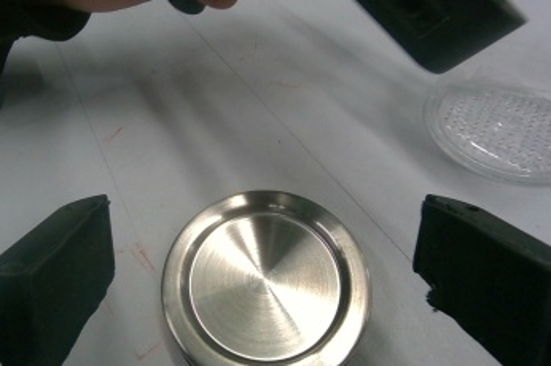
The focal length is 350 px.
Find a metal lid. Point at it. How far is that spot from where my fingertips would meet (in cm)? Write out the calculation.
Where the fingertips would meet: pixel (259, 210), depth ≈ 11.2 cm
Metal lid: pixel (266, 296), depth ≈ 11.7 cm
Ahead = object depth − fingertip depth = 11.7 − 11.2 = 0.5 cm
Right of the fingertips ≈ 0.3 cm
Down from the fingertips ≈ 2.9 cm
Straight-line distance = √(ahead² + right² + down²) = √(0.5² + 0.3² + 2.9²) = 3.0 cm
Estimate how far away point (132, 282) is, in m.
0.141
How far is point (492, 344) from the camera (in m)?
0.070
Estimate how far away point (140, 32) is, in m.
0.252
